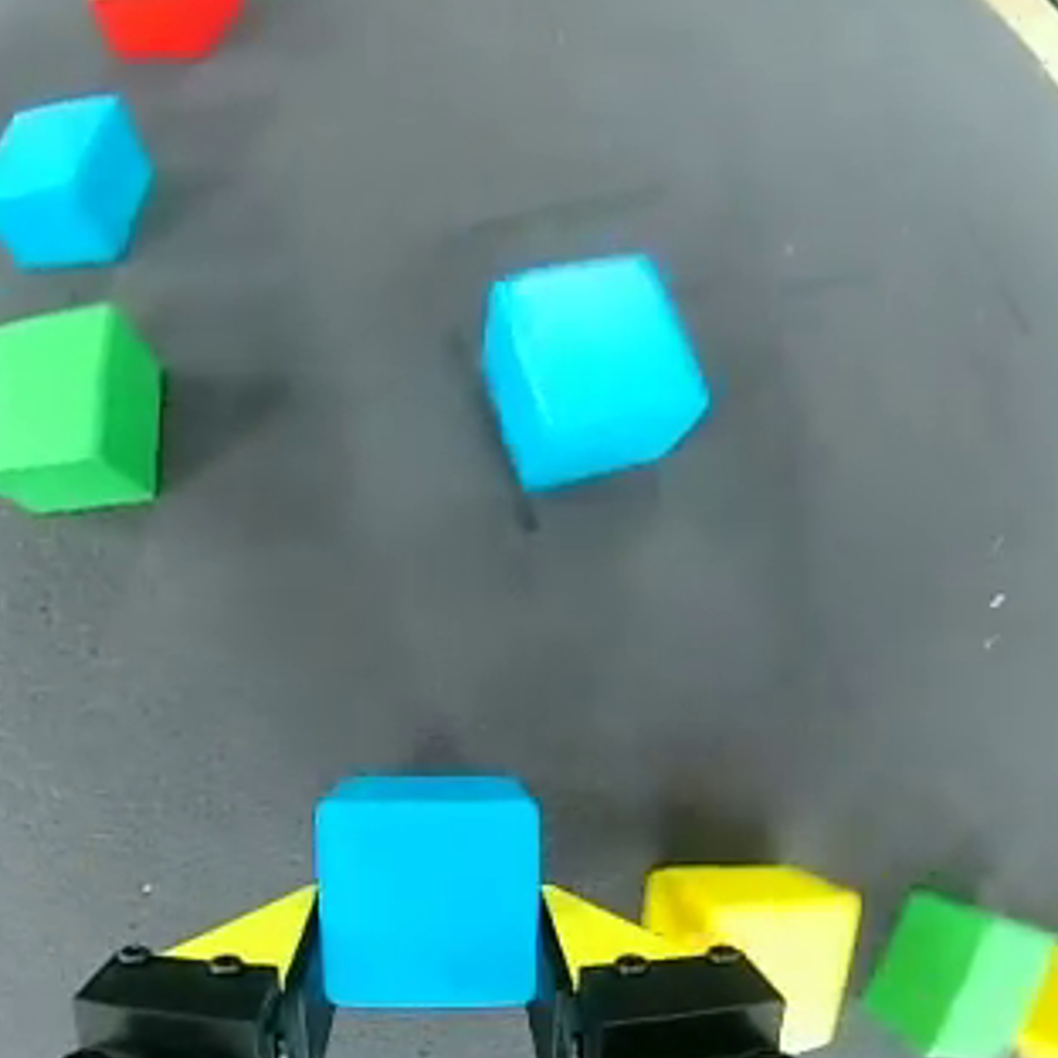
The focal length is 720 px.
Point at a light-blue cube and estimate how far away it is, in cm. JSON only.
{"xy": [428, 896], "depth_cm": 8.8}
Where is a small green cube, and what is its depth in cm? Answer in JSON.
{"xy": [964, 974], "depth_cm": 10.6}
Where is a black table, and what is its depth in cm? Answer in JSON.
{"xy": [435, 591], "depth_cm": 13.5}
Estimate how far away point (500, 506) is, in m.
0.137
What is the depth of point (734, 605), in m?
0.137
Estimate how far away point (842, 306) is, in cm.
14.4
